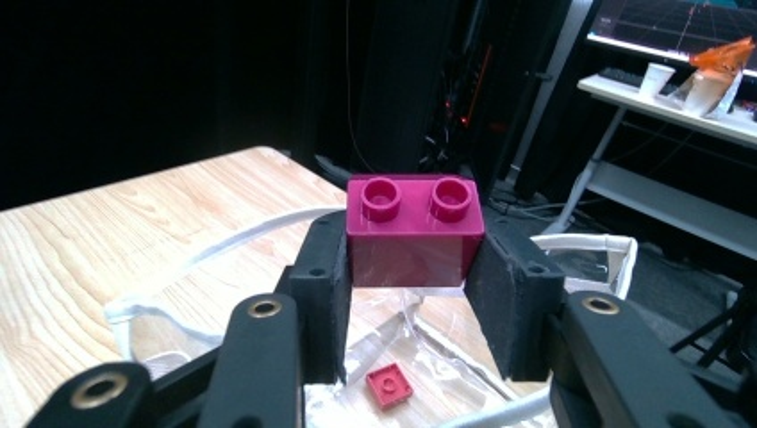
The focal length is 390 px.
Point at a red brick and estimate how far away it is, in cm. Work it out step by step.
Location: (390, 384)
Endpoints: (381, 368), (397, 404)
Span in pixels = sqrt((397 - 381)**2 + (404 - 368)**2) = 39 px
True span ~ 3.4 cm
Distance = focal length * true span / span in pixels = 390 * 3.4 / 39 = 34.0 cm
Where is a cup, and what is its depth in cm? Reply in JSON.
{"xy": [659, 79], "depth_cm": 122.4}
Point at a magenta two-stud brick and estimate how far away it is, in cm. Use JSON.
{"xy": [415, 230], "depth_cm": 8.9}
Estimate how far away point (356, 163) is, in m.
1.758
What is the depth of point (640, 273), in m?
1.693
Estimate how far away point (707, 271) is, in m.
1.763
